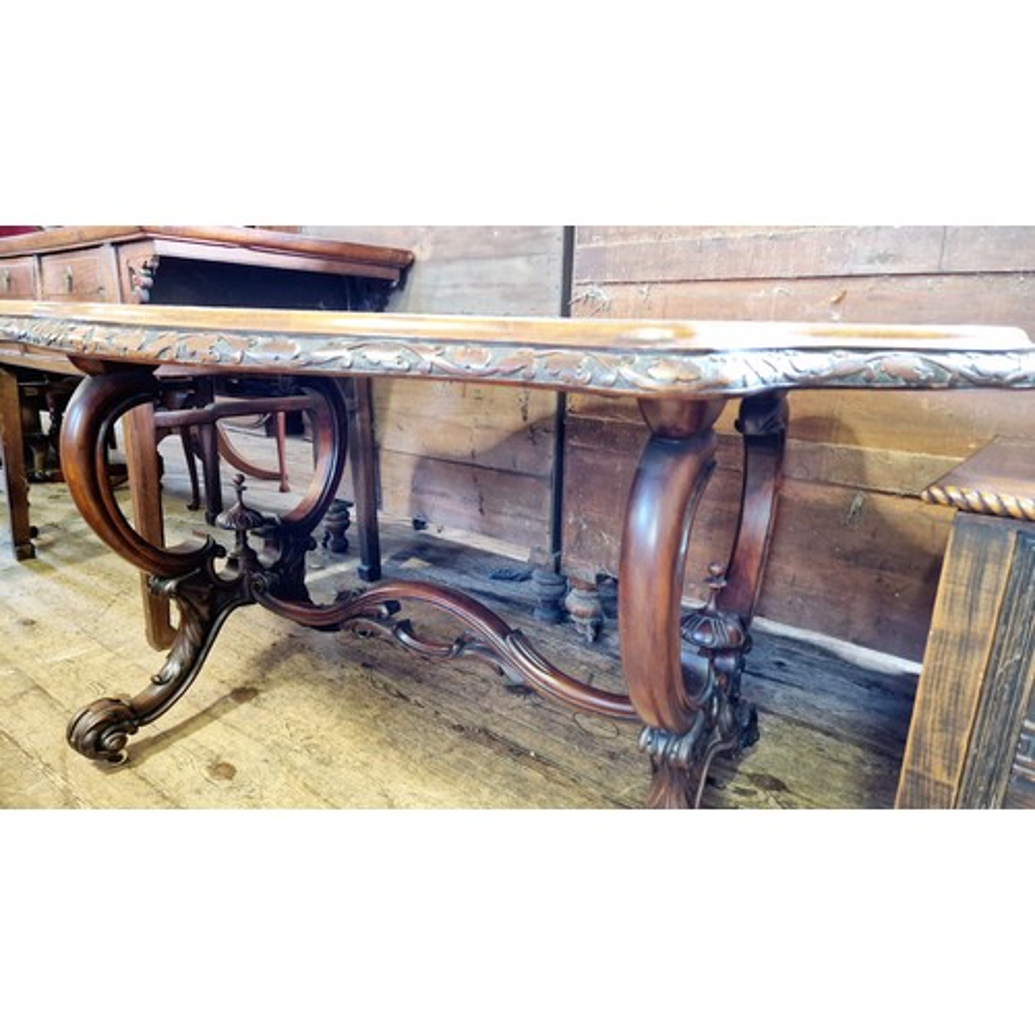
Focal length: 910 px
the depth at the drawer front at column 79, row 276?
196 centimeters

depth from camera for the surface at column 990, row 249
158 centimeters

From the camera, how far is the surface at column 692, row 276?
188 centimeters

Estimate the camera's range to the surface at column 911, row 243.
165 centimeters

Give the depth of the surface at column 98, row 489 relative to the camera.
146 centimeters

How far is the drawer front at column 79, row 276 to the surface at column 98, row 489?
74 centimeters

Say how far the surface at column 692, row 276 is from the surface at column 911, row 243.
42 centimeters

